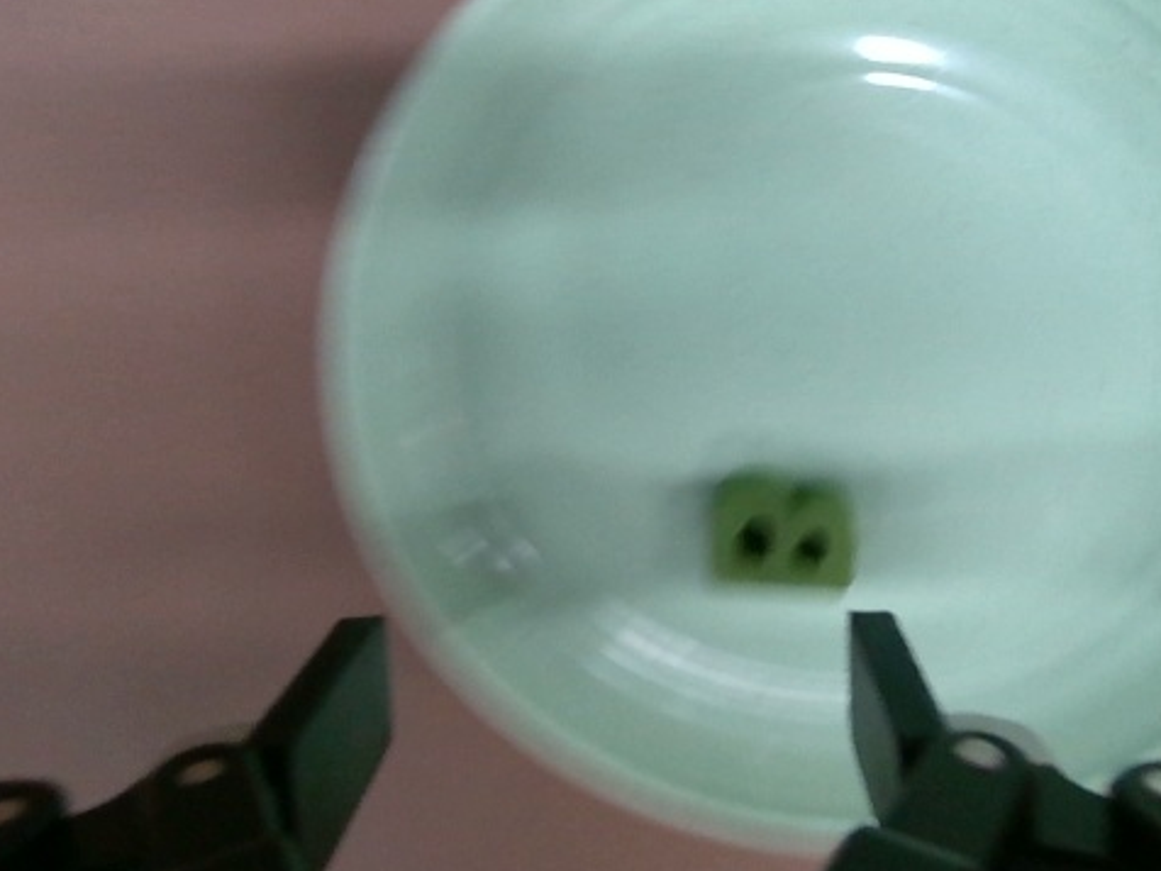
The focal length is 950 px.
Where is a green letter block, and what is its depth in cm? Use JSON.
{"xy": [781, 528], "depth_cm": 19.6}
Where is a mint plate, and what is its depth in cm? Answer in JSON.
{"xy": [991, 198], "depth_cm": 18.1}
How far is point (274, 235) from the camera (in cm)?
19.7
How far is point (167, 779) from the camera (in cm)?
10.6
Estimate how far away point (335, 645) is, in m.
0.14
